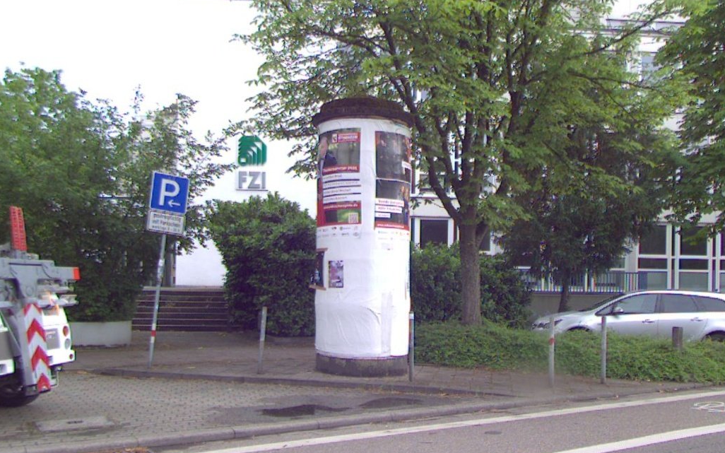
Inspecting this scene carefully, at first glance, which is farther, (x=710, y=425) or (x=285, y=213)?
(x=285, y=213)

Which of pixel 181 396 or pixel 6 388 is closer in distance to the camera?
pixel 6 388

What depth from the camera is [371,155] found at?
35.8 ft

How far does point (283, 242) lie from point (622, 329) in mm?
7732

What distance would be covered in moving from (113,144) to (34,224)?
2.91 meters

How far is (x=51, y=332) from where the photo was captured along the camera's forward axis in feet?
25.2

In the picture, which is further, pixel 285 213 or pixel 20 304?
pixel 285 213

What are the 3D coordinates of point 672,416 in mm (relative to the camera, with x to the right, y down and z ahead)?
(3606, 2125, 8014)

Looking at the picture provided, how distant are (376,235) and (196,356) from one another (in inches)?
158

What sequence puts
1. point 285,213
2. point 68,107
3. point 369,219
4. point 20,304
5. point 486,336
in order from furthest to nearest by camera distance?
1. point 285,213
2. point 486,336
3. point 68,107
4. point 369,219
5. point 20,304

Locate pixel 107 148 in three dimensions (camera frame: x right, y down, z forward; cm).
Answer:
(-475, -139, 1304)

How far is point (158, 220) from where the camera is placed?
11.5 metres

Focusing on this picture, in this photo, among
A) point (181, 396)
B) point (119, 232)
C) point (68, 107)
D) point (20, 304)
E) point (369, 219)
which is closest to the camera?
point (20, 304)

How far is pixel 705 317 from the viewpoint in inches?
552

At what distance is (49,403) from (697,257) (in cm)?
3238

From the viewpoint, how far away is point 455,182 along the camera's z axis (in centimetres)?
1350

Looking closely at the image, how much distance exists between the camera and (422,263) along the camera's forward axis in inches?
695

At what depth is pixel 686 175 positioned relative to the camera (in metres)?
20.3

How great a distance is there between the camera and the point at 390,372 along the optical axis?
10.7m

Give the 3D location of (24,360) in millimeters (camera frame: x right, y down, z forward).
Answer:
(-3433, 1300, 6933)

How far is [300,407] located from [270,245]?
11.9ft

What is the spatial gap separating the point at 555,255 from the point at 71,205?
1300 centimetres

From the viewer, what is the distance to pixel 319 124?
11.2m
